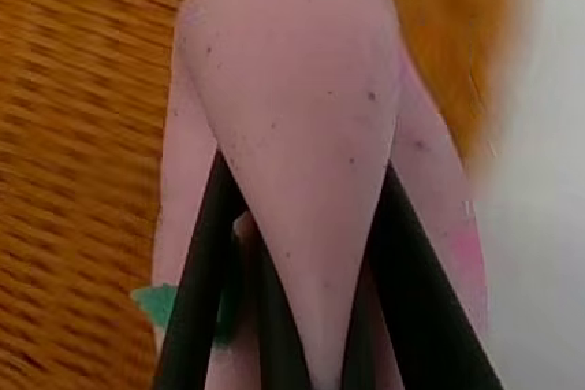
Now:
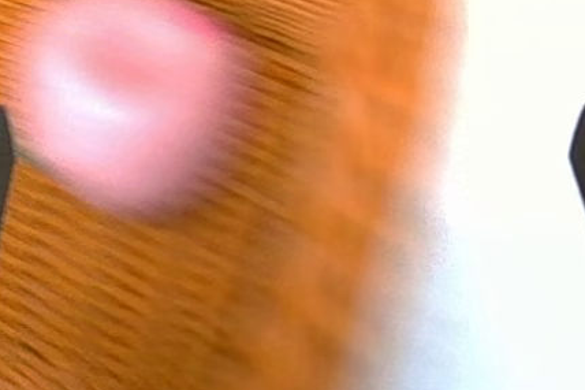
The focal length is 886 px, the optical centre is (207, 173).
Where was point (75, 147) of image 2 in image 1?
moved
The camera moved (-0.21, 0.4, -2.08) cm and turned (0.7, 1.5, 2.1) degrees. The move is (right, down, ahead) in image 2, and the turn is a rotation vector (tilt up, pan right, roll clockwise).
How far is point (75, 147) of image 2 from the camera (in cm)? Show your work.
In image 1: it moved, so can't triangulate
Depth ~ 25.1 cm
